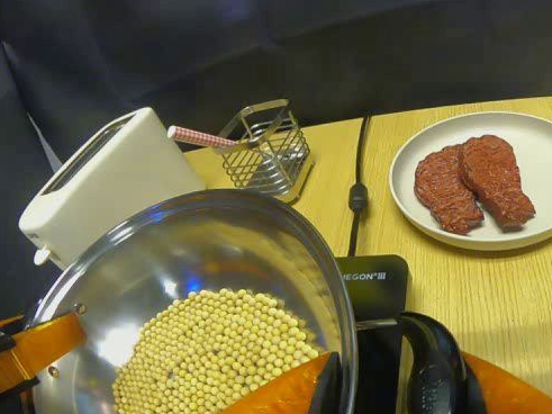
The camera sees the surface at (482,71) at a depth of 0.426 metres.
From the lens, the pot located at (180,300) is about 0.261 metres away.
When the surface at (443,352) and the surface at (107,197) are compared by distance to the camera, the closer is the surface at (443,352).
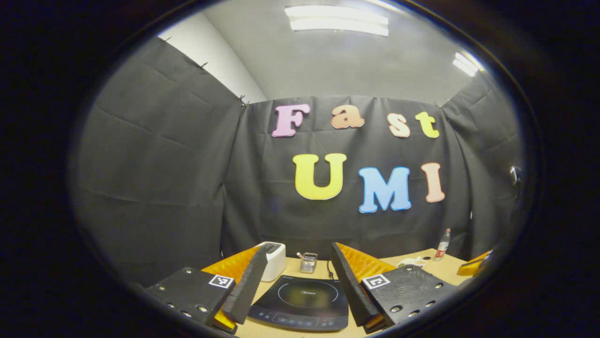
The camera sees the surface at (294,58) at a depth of 1.897 metres.
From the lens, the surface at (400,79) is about 1.704 metres away.
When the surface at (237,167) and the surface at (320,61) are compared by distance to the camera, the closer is the surface at (237,167).
